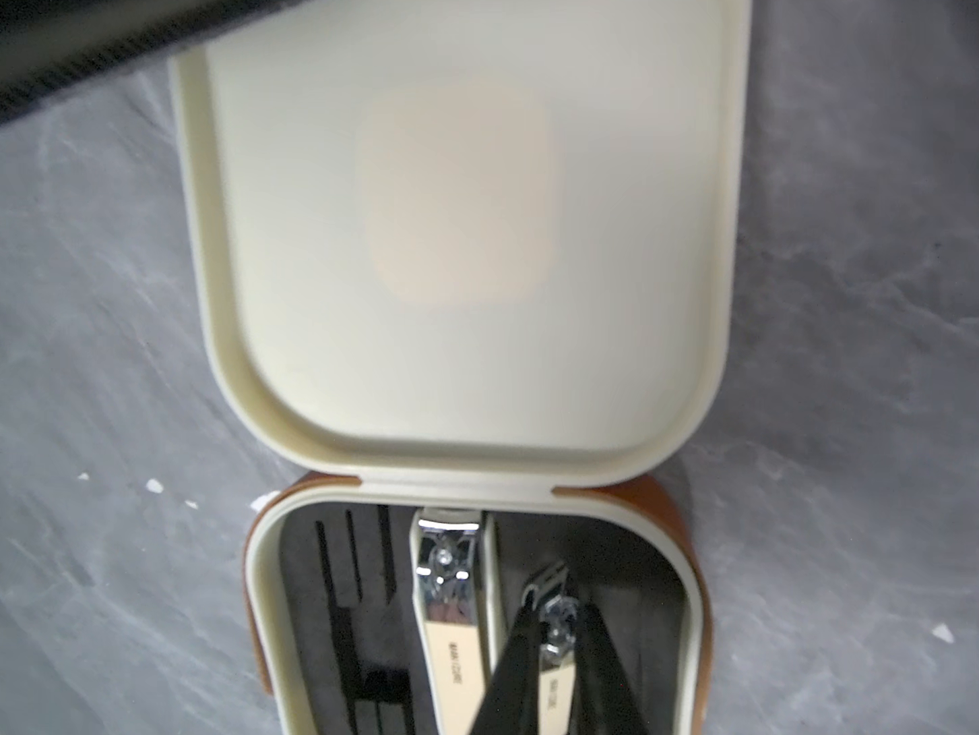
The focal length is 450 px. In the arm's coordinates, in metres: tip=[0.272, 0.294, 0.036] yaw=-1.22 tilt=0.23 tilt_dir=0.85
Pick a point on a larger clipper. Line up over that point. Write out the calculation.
Larger clipper: at (447, 611)
Where the gripper would land: (538, 618)
Error right in the picture ≈ -0.022 m
Error up in the picture ≈ -0.001 m
Picture right, in the arm's axes = (cos(yaw), sin(yaw)) = (cos(-1.22), sin(-1.22)) = (0.344, -0.939)
Picture up, in the arm's axes = (-sin(yaw), cos(yaw)) = (0.939, 0.344)
Move = error right · picture right + error up · picture up = -0.022 · (0.344, -0.939) + (-0.001) · (0.939, 0.344) = (-0.009, 0.020) m
New position = tip + move = (0.272, 0.294) + (-0.009, 0.020) = (0.263, 0.314) m
Distance to move = √((-0.009)² + 0.020²) = 0.022 m
Already lined up (within 0.02 m)? 0.022 ≥ 0.02, so no
